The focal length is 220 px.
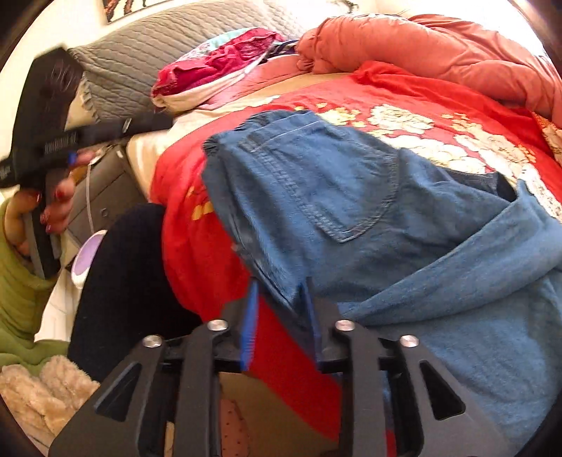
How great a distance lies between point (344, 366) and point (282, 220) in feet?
0.282

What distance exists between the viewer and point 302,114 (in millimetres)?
182

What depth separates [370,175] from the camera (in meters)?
0.147

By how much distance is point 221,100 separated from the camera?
0.598 meters

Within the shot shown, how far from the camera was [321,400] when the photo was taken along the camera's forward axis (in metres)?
0.096

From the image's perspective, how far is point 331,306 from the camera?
0.286ft

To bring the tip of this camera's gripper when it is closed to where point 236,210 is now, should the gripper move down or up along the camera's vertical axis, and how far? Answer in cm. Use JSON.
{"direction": "up", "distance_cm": 5.0}

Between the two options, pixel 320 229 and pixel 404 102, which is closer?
pixel 320 229

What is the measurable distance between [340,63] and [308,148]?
0.725 metres

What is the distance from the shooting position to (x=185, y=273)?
0.200 metres

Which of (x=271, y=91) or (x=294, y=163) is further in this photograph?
(x=271, y=91)

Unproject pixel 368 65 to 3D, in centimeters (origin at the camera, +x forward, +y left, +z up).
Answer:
(45.2, -26.3, 48.7)

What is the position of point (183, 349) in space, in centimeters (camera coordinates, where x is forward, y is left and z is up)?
(6.4, 3.4, -4.2)

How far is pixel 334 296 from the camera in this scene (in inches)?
4.30

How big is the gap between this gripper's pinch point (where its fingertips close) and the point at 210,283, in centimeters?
7.5

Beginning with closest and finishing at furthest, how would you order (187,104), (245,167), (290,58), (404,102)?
1. (245,167)
2. (404,102)
3. (187,104)
4. (290,58)

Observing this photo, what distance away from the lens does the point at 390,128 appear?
261mm

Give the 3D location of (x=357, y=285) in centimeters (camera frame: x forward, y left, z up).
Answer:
(10.7, -4.2, -2.8)

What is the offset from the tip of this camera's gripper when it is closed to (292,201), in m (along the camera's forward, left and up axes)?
(0.004, -0.007, 0.055)

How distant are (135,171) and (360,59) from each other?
2.524 feet

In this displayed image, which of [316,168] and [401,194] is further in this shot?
[316,168]

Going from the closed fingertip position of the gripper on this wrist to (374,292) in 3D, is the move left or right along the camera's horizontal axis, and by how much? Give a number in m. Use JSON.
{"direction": "right", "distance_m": 0.049}

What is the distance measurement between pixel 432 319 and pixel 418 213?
0.062 m

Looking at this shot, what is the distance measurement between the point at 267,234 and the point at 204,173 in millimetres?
76

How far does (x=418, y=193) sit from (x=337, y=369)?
113mm

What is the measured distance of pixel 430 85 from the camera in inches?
12.93

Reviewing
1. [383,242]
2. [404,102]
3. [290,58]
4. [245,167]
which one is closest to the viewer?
[383,242]
